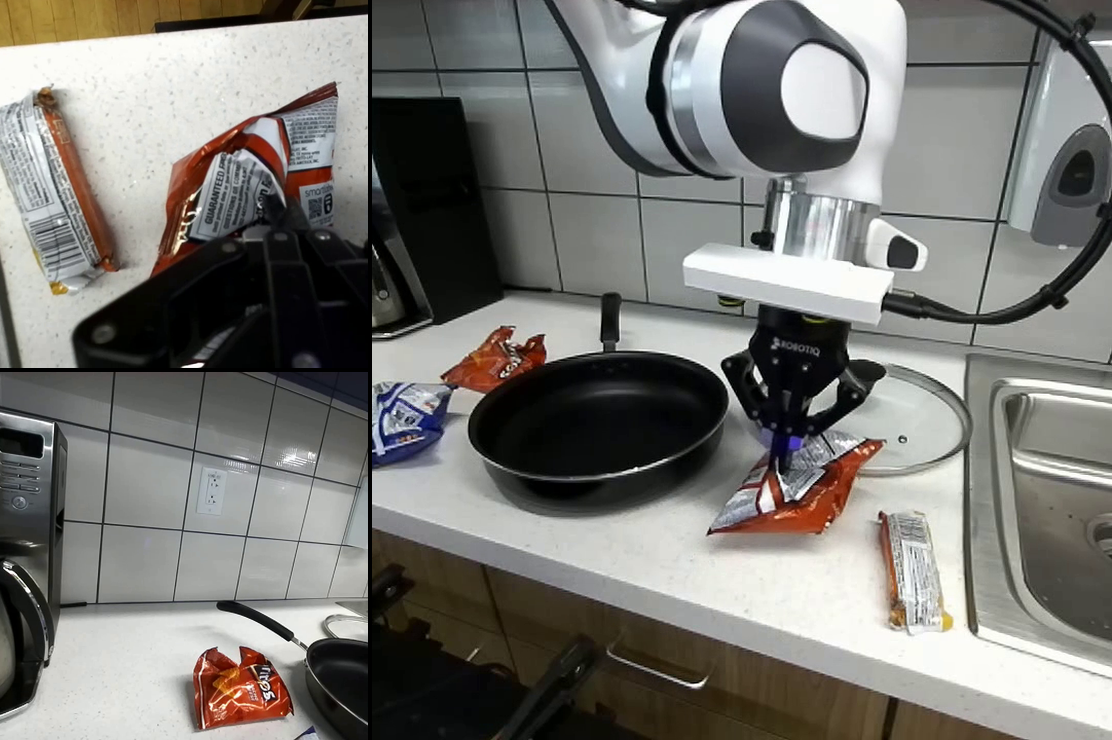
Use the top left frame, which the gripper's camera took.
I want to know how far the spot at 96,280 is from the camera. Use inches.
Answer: The depth is 9.9in.
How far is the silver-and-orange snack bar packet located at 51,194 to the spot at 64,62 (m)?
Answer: ~0.081m
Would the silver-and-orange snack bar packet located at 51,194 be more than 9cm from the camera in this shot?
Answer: yes
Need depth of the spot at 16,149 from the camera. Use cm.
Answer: Depth: 21.4cm.
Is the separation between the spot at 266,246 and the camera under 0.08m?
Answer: no
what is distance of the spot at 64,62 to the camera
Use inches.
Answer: About 9.1in.
